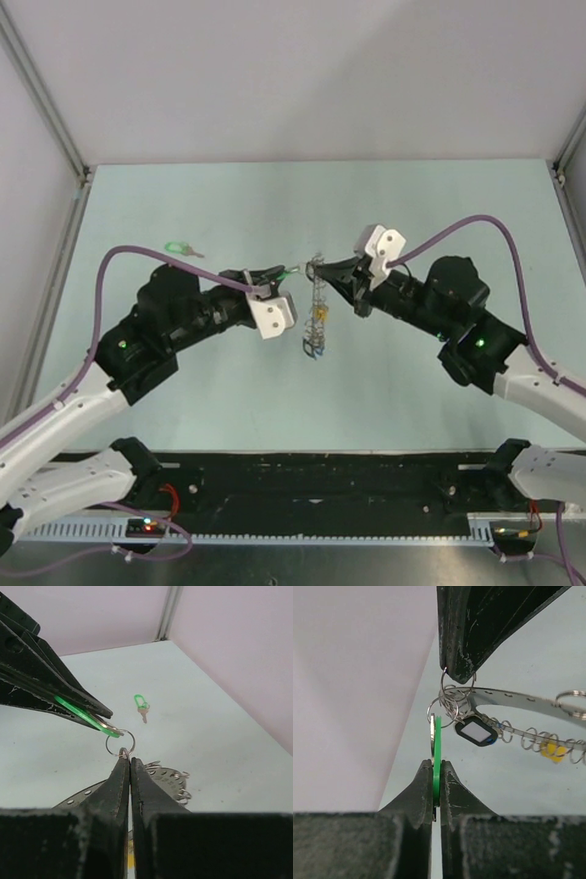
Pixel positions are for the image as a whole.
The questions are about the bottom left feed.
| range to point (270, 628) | 602 mm. |
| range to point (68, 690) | 160 mm. |
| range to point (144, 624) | 850 mm. |
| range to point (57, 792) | 443 mm. |
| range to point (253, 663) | 660 mm. |
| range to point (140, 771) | 117 mm. |
